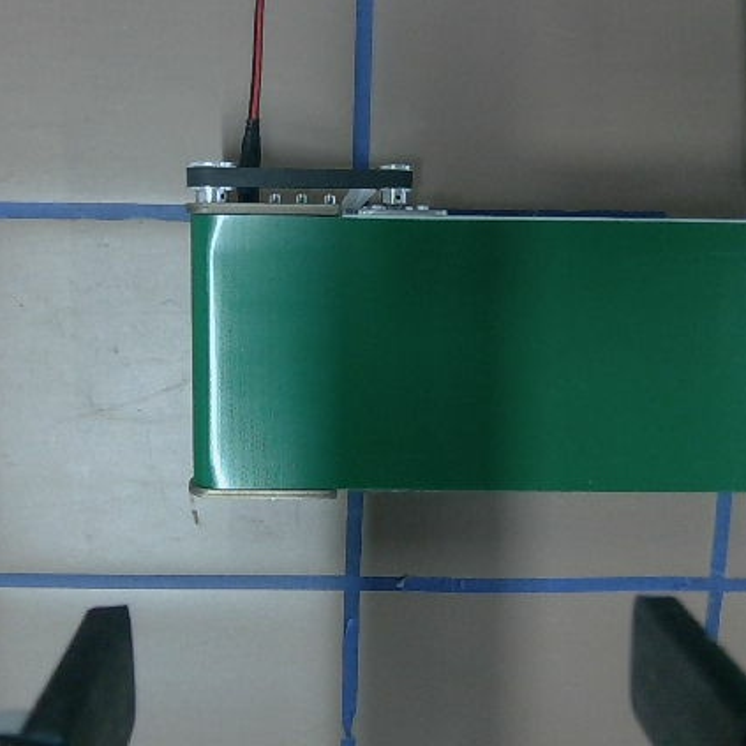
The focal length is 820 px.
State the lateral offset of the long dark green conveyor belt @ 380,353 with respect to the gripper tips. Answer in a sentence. Lining my fingers up with the long dark green conveyor belt @ 380,353 takes a sideways move of 2 cm to the right.
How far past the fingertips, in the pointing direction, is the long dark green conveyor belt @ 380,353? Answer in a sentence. Along where the gripper points, the separation between its tips and the long dark green conveyor belt @ 380,353 is 28 cm.
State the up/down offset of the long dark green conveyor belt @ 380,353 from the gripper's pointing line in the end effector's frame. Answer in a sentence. To line the gripper up with the long dark green conveyor belt @ 380,353 in its own frame, it must move 1 cm up.
